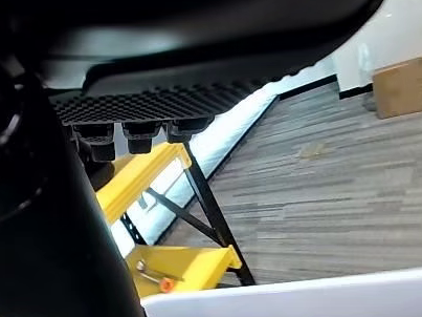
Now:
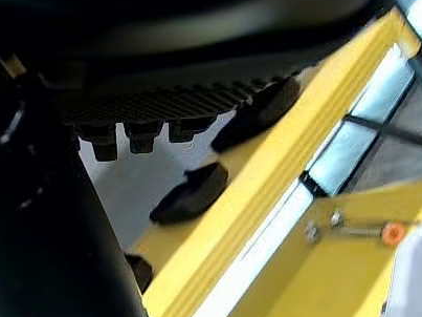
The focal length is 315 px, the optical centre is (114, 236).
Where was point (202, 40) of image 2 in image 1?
on the gripper
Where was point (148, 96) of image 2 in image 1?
on the gripper
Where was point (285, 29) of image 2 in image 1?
on the gripper
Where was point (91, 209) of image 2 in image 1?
on the gripper
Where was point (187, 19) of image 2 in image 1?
on the gripper
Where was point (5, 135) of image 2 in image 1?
on the gripper
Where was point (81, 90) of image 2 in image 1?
on the gripper
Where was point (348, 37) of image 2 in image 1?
on the gripper
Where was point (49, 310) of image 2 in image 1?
on the gripper
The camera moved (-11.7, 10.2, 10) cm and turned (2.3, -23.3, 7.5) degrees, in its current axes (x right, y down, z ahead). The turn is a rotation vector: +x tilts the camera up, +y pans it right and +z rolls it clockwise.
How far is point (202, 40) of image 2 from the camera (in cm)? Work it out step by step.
In image 1: it moves with the camera, so can't triangulate
Estimated depth ≈ 5.1 cm
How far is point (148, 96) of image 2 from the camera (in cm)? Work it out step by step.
In image 1: it moves with the camera, so can't triangulate
Estimated depth ≈ 6.5 cm
